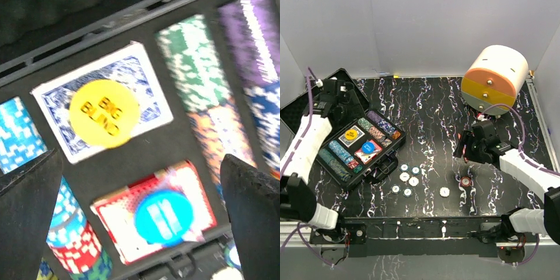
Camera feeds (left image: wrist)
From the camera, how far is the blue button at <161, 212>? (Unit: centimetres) It's 23.8 centimetres away.
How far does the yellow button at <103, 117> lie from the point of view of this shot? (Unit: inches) Somewhere near 8.5 inches.
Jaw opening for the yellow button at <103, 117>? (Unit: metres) That'd be about 0.052 metres.
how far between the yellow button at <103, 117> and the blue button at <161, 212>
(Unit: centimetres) Around 9.0 centimetres.
